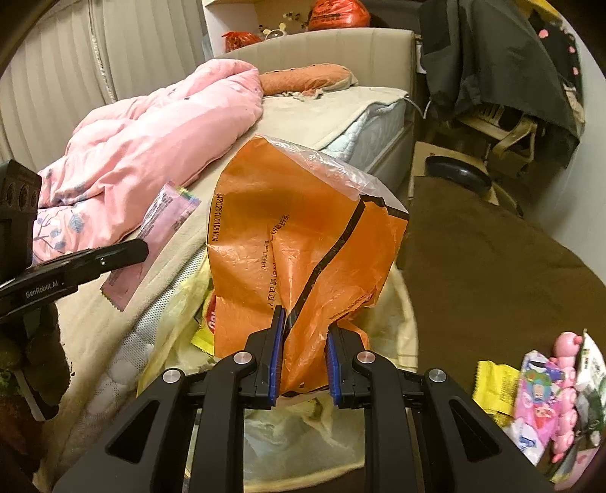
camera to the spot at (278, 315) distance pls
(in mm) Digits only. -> 107
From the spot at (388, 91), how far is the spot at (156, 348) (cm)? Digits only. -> 108.8
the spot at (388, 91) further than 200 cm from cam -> No
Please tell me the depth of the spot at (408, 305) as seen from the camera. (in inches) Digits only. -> 6.3
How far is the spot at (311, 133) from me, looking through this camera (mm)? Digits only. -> 464
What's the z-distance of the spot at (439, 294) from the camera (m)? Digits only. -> 0.187
